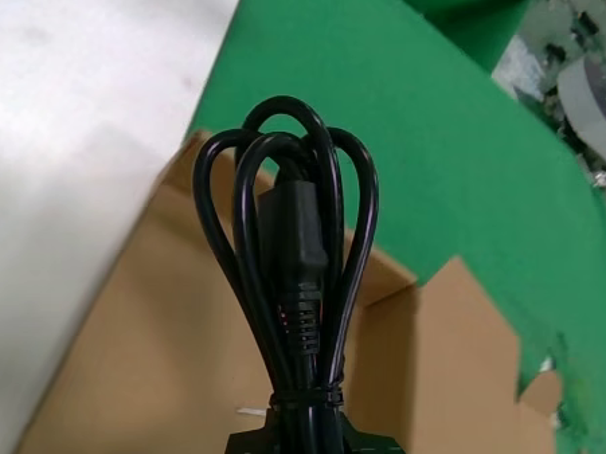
checking depth order, the spot at (336, 327) or the spot at (46, 86) nearer the camera? spot at (336, 327)
Give an estimate of the distance between the spot at (140, 443) and the spot at (261, 384). I need it in centimetres. Number only. 8.0
How far from the camera would you say the box floor at (157, 376) is (centimetres)? Number only. 27.1
